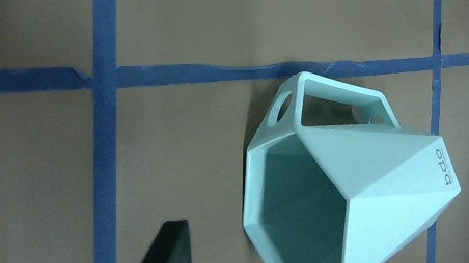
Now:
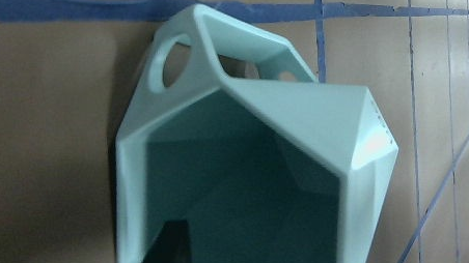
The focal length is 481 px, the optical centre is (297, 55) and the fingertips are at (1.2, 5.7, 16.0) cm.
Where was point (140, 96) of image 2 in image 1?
[262, 127]
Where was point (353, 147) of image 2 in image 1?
[371, 183]
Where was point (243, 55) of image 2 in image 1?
[347, 101]
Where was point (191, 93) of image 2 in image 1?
[282, 132]
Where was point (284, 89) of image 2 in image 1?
[347, 136]
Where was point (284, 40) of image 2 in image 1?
[378, 93]
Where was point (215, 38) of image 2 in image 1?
[320, 91]
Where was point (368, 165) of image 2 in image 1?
[396, 199]
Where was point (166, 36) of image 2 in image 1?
[284, 90]
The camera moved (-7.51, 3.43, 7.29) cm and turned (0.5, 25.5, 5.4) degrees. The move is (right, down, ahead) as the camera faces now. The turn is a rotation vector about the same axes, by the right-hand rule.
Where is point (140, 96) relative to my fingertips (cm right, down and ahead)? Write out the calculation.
Same point in image 1: (262, 127)
Lens distortion: small
Without the rotation = (262, 127) rotated by (-0.5, -25.5, -5.4) degrees = (32, 157)
Shift in x = 32 − 140 = -108 px
Pixels from centre = 32 − 297 = -265 px
Depth = (focal length × move right − pixels from centre × move ahead) / shift = (481 × (-7.51) − (-265) × 7.29) / (-108) = (-3612.31 − (-1931.85)) / (-108) = -1680.46 / (-108) = 15.6 cm
Right of the camera = (x − centre x) × depth / focal length = (140 − 297) × 15.6 / 481 = -5.1 cm
Down from the camera = (y − centre y) × depth / focal length = (96 − 55) × 15.6 / 481 = 1.3 cm
From the fingertips = (right, down, depth) − fingertips = (-5.1, 1.3, 15.6) − (1.2, 5.7, 16.0) = (-6.3, -4.4, -0.4) cm
Between the fingers? no
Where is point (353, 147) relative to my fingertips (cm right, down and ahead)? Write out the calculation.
Same point in image 1: (371, 183)
Lens distortion: small
Without the rotation = (371, 183) rotated by (-0.5, -25.5, -5.4) degrees = (165, 194)
Shift in x = 165 − 353 = -188 px
Pixels from centre = 165 − 297 = -132 px
Depth = (focal length × move right − pixels from centre × move ahead) / shift = (481 × (-7.51) − (-132) × 7.29) / (-188) = (-3612.31 − (-962.28)) / (-188) = -2650.03 / (-188) = 14.1 cm
Right of the camera = (x − centre x) × depth / focal length = (353 − 297) × 14.1 / 481 = 1.6 cm
Down from the camera = (y − centre y) × depth / focal length = (147 − 55) × 14.1 / 481 = 2.7 cm
From the fingertips = (right, down, depth) − fingertips = (1.6, 2.7, 14.1) − (1.2, 5.7, 16.0) = (0.4, -3.0, -1.9) cm
Between the fingers? no
